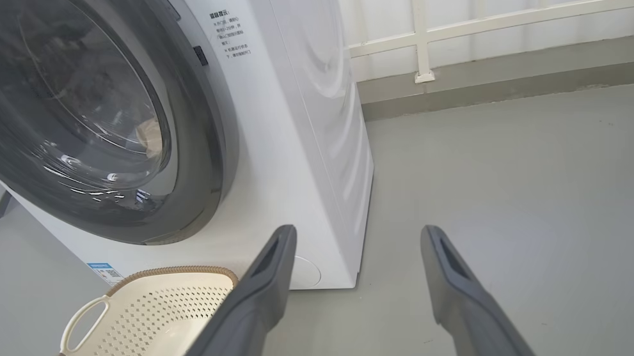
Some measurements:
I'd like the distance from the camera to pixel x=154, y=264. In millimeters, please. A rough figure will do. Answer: about 653mm
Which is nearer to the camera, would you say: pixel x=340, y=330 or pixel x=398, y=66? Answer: pixel x=340, y=330
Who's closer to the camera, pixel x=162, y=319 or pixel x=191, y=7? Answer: pixel x=191, y=7
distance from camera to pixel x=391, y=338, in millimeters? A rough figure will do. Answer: about 493mm
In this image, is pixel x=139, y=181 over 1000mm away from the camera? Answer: no
